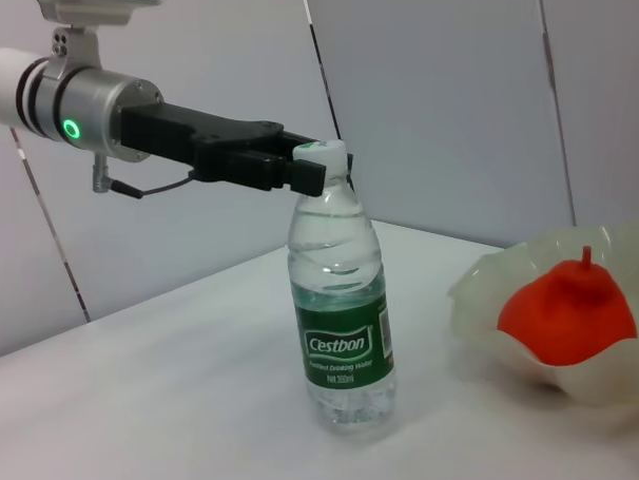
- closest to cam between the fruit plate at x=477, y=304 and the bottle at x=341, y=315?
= bottle
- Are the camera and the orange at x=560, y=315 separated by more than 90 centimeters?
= No
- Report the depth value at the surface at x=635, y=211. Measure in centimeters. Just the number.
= 53
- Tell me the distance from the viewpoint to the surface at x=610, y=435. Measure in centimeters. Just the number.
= 37
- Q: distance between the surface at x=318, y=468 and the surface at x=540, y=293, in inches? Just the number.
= 7
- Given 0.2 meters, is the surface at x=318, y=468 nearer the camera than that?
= No
